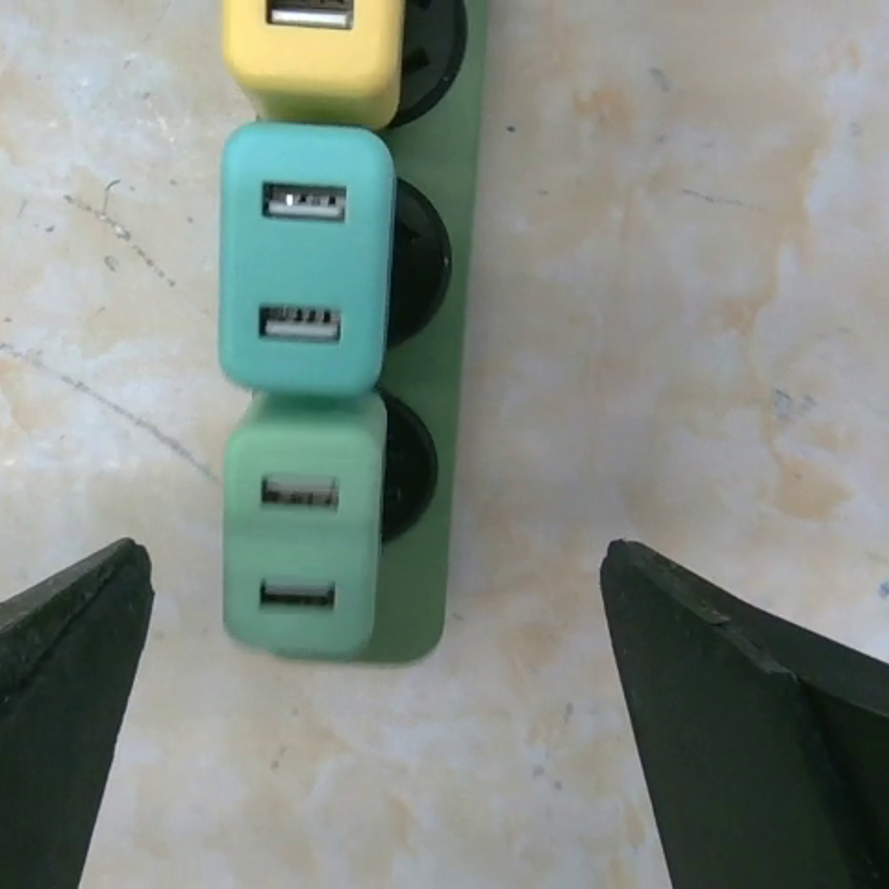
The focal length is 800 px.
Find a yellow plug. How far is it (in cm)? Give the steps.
Pixel: (312, 50)
Edge pixels: (226, 64), (399, 64)
Size in the image = 399 - 226 = 173 px
True size: about 2.5 cm
Depth = focal length * true size / size in the image = 800 * 2.5 / 173 = 11.6 cm
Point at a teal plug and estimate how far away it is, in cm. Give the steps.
Pixel: (306, 175)
Edge pixels: (303, 393), (309, 124)
Size in the image = sqrt((309 - 303)^2 + (393 - 124)^2) = 269 px
True size: about 3.9 cm
Depth = focal length * true size / size in the image = 800 * 3.9 / 269 = 11.6 cm
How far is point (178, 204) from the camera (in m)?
0.19
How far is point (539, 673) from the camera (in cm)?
22.3
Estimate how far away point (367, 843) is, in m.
0.23
